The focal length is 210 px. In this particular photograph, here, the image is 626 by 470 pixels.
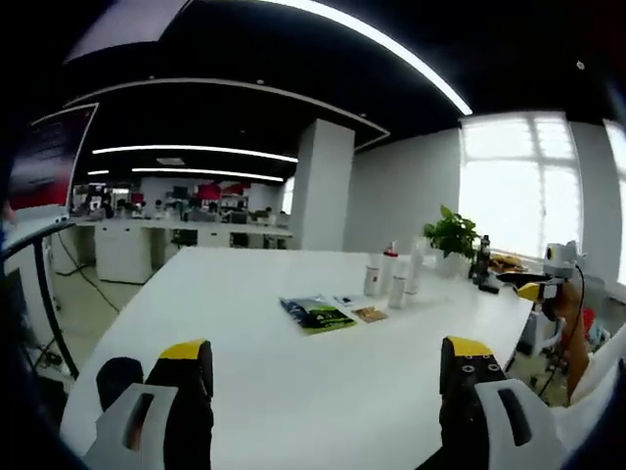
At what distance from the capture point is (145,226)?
5.798 feet

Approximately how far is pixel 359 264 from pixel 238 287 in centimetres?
64.0

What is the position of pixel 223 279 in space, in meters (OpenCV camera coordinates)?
(-0.280, 0.094, 0.534)

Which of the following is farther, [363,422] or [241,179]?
[241,179]

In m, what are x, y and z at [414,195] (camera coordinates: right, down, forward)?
(1.313, -0.726, 2.680)

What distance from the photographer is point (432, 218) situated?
241.9 cm

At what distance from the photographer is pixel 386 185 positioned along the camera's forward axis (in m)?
3.155

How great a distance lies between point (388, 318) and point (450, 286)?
0.504 meters

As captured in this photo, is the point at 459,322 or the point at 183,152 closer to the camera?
the point at 459,322

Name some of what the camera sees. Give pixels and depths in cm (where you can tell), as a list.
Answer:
- small brown packet (371, 314): 44.2 cm
- skincare bottles (387, 275)
- potted plant (452, 238): 93.8 cm
- green-and-black leaflet (319, 313): 41.7 cm
- white tabletop (293, 393): 19.5 cm

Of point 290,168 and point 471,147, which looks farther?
point 290,168

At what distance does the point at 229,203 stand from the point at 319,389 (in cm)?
469.7

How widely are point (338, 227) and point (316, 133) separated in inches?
58.40

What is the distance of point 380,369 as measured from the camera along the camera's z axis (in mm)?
253

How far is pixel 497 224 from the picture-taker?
5.434 feet

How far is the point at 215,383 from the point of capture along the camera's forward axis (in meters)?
0.180

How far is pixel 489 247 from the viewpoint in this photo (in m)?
0.741

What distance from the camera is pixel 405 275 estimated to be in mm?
476
